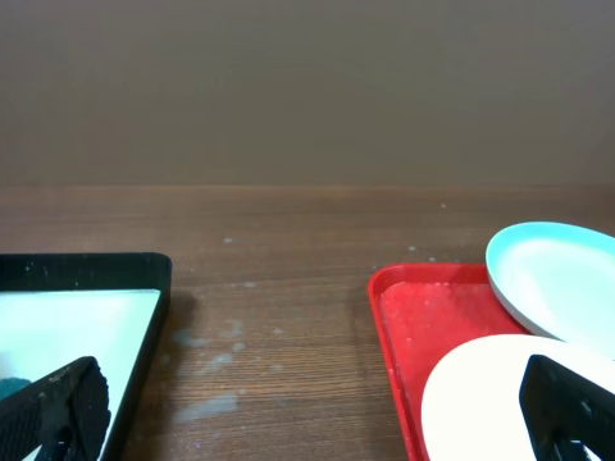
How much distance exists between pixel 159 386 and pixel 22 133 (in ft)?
1.464

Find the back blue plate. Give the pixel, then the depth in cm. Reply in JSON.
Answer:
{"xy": [596, 292], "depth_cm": 39.7}

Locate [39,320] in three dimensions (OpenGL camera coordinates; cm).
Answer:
(-22.3, -7.5, -34.7)

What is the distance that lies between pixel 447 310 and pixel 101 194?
0.467 m

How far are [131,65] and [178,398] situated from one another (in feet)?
1.374

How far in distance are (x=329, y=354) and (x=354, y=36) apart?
0.393 meters

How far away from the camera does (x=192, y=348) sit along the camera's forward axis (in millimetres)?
332

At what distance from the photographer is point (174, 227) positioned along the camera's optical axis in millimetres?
499

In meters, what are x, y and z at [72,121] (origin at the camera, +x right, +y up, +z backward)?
(-0.311, 0.145, -0.553)

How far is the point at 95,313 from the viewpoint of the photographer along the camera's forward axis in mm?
357

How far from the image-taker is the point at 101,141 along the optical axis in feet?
1.868

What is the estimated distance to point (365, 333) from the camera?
0.351 meters

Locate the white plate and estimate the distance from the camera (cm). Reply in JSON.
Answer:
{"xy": [481, 404], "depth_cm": 28.9}

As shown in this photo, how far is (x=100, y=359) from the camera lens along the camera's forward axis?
313 mm

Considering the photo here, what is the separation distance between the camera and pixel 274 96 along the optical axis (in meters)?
0.553

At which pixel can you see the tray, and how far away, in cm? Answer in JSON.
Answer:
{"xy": [397, 320], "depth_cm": 36.4}

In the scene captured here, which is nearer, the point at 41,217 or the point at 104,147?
the point at 41,217

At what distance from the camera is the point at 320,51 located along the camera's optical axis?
52.8 centimetres

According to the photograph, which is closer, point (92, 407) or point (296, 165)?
point (92, 407)

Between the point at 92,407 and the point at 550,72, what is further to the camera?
the point at 550,72
